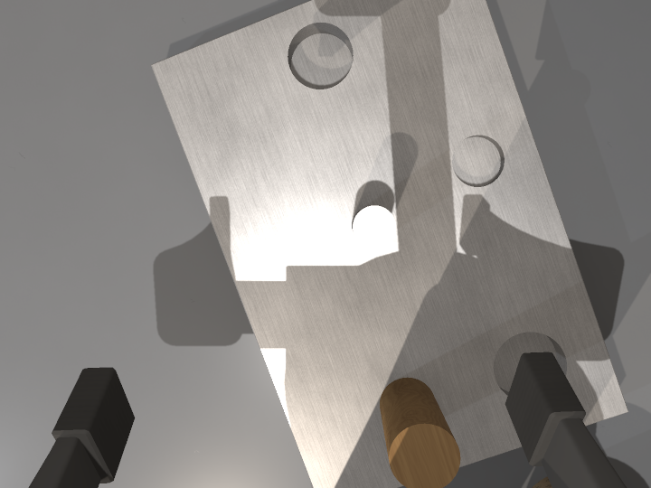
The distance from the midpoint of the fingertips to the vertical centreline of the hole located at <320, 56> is 10.6 centimeters.
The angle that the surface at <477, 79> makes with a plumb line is 90 degrees.
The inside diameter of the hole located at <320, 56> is 2.8 centimeters.
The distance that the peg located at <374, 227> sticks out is 3.2 centimeters.
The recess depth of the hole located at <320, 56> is 1.3 centimeters.
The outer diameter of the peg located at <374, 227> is 1.6 centimeters.
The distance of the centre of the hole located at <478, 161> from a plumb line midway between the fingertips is 8.7 centimeters.
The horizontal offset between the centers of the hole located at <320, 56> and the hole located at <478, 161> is 8.2 centimeters.
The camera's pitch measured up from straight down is 5 degrees.
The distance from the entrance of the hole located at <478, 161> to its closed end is 0.5 centimeters.
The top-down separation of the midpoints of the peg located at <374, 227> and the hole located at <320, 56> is 7.6 centimeters.
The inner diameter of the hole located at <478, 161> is 2.2 centimeters.
